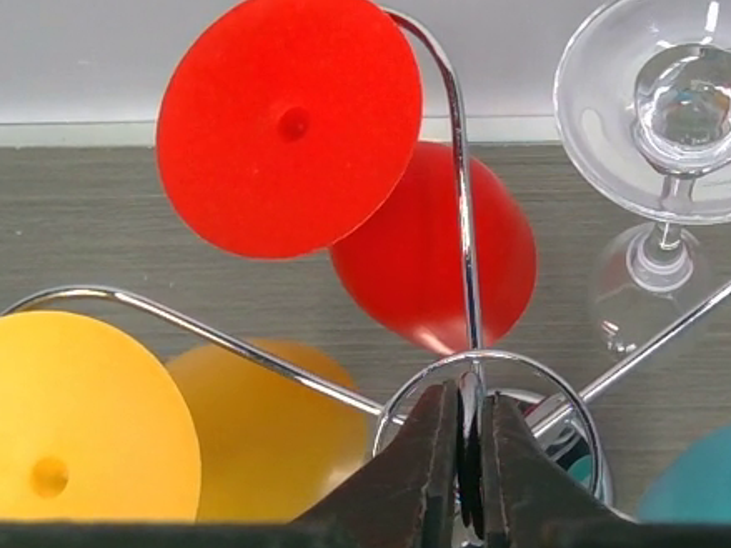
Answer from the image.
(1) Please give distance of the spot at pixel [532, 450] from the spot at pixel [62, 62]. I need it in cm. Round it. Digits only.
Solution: 54
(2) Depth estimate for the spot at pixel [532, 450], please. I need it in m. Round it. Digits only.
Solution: 0.10
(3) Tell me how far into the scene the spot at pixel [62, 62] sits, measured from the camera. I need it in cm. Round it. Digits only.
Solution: 55
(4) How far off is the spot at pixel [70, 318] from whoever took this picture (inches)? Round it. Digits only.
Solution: 7
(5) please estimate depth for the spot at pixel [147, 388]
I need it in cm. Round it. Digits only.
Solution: 17
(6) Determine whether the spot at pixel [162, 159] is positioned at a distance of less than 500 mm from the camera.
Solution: yes
